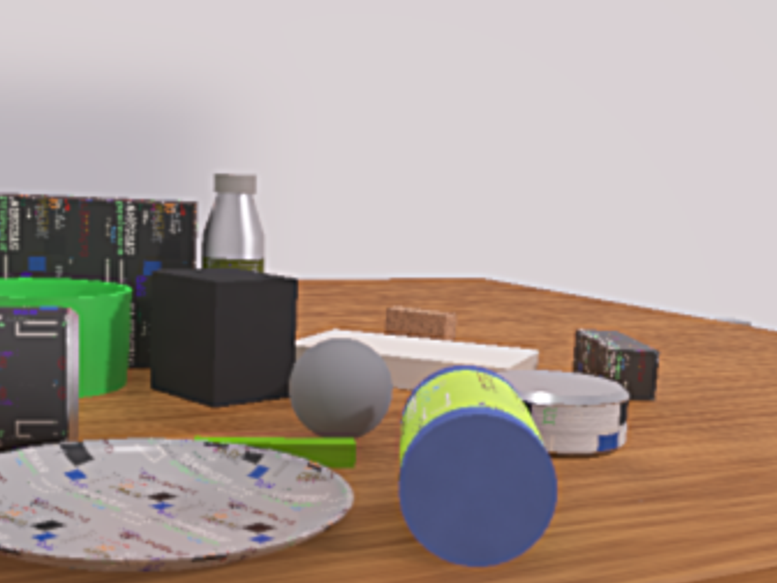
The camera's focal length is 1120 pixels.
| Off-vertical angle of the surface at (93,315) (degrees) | 1 |
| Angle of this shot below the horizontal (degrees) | 6 |
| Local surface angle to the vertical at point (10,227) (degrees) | 0 |
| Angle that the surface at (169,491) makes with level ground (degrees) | 0 |
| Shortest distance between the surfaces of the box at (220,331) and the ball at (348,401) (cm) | 7.2 |
